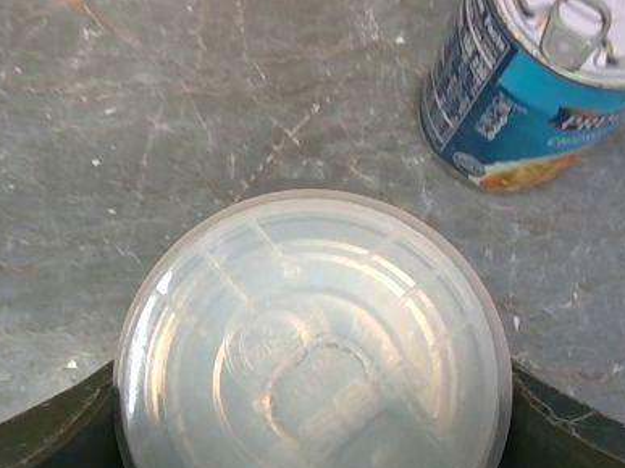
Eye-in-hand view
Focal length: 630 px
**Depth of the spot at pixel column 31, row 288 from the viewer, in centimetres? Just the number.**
29.1

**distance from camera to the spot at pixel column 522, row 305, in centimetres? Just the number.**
30.0

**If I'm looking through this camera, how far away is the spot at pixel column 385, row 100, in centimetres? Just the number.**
32.5

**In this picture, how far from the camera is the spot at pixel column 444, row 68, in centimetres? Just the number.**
27.0

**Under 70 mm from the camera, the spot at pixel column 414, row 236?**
no

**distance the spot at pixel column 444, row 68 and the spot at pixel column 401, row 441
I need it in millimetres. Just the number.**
205

